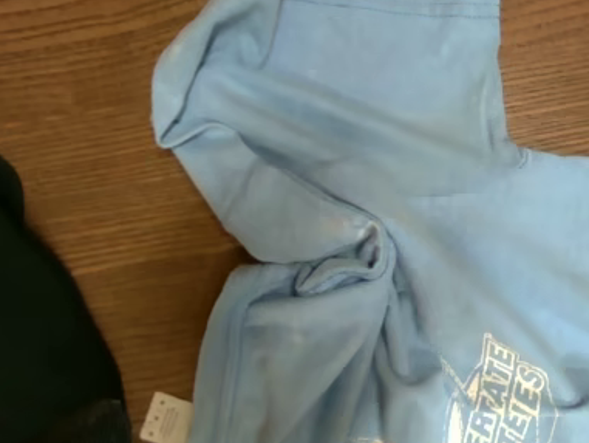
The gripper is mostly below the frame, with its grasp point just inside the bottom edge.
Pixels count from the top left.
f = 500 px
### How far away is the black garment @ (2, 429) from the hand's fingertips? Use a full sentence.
Measured at the fingertips, my distance to the black garment @ (2, 429) is 246 millimeters.

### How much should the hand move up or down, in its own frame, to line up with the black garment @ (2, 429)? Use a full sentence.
The up/down offset of the black garment @ (2, 429) from the tool axis, in the gripper frame, is 118 millimeters down.

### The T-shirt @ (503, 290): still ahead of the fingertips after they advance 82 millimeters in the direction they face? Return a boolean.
True

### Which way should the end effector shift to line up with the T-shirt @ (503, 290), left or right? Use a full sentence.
The T-shirt @ (503, 290) lies to the gripper's right.

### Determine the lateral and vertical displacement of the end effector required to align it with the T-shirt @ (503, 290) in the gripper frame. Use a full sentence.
To center the T-shirt @ (503, 290) on the tool axis, the gripper moves 71 millimeters right and 64 millimeters down.

